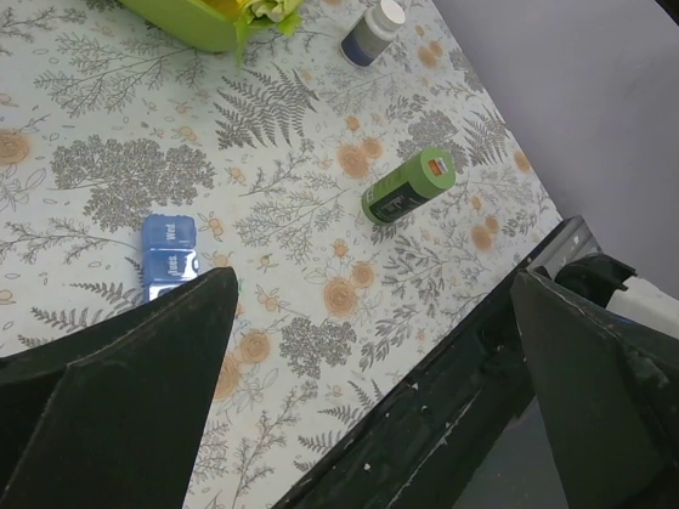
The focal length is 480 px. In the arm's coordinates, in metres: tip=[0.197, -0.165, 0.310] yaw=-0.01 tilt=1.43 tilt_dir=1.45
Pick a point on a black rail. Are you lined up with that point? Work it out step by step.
Black rail: pixel (462, 388)
Going straight down, the gripper lands at: (141, 398)
Error right in the picture: about 0.339 m
Error up in the picture: about 0.045 m
Picture right, in the arm's axes = (cos(yaw), sin(yaw)) = (cos(-0.01), sin(-0.01)) = (1.000, -0.010)
Picture up, in the arm's axes = (-sin(yaw), cos(yaw)) = (0.010, 1.000)
Move = error right * picture right + error up * picture up = 0.339 * (1.000, -0.010) + 0.045 * (0.010, 1.000) = (0.339, 0.042) m
New position = tip + move = (0.197, -0.165) + (0.339, 0.042) = (0.536, -0.123) m
Length of the move = sqrt(0.339^2 + 0.042^2) = 0.342 m
Lined up (within 0.02 m)? 0.342 >= 0.02, so no
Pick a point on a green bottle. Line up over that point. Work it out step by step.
Green bottle: pixel (408, 185)
Going straight down, the gripper lands at: (141, 398)
Error right in the picture: about 0.190 m
Error up in the picture: about 0.219 m
Picture right, in the arm's axes = (cos(yaw), sin(yaw)) = (cos(-0.01), sin(-0.01)) = (1.000, -0.010)
Picture up, in the arm's axes = (-sin(yaw), cos(yaw)) = (0.010, 1.000)
Move = error right * picture right + error up * picture up = 0.190 * (1.000, -0.010) + 0.219 * (0.010, 1.000) = (0.192, 0.217) m
New position = tip + move = (0.197, -0.165) + (0.192, 0.217) = (0.389, 0.052) m
Length of the move = sqrt(0.192^2 + 0.217^2) = 0.290 m
Already lined up (within 0.02 m)? 0.290 >= 0.02, so no
